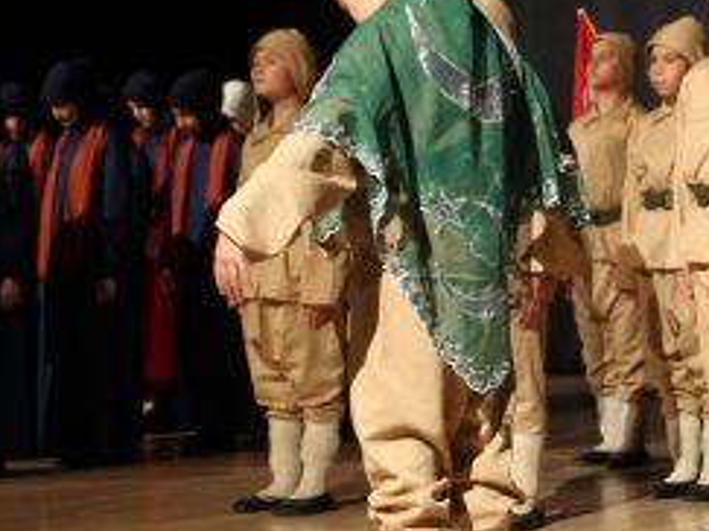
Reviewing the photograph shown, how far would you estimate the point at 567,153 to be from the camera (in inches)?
146

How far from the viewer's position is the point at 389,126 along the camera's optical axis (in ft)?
11.2

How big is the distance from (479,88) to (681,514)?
2371mm

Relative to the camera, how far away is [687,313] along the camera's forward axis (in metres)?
5.56

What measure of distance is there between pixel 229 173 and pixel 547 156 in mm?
4359

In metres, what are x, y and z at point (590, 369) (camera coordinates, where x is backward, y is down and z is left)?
(-7.16, 0.37, -0.84)

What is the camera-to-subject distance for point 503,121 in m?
3.47

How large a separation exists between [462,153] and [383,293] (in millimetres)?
285

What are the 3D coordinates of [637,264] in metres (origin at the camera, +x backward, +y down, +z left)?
(-6.67, 0.00, -0.94)

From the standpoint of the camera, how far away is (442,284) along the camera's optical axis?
133 inches

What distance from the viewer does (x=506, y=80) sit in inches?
139

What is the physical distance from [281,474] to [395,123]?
102 inches

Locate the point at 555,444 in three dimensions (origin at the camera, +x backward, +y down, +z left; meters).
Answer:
(-7.67, 0.68, -0.77)

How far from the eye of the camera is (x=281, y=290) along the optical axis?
5888 millimetres

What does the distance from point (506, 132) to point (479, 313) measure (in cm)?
33

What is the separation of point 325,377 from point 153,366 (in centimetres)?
249

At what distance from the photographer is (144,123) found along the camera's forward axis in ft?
27.8

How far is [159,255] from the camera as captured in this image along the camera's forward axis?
8.00m
